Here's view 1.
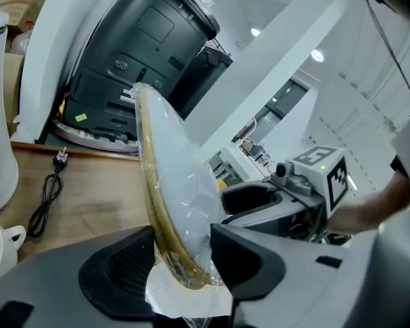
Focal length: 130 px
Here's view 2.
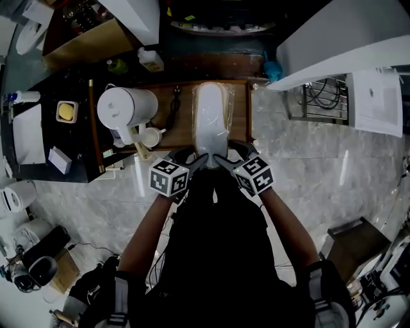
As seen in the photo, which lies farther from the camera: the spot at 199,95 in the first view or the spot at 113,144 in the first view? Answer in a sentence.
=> The spot at 199,95 in the first view is further.
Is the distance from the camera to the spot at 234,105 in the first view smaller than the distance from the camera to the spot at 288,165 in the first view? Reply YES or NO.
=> NO
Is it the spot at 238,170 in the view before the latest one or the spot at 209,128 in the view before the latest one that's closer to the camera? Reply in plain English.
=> Going with the spot at 209,128 in the view before the latest one.
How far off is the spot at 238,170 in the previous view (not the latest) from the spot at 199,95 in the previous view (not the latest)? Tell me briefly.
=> Approximately 24.9 in.
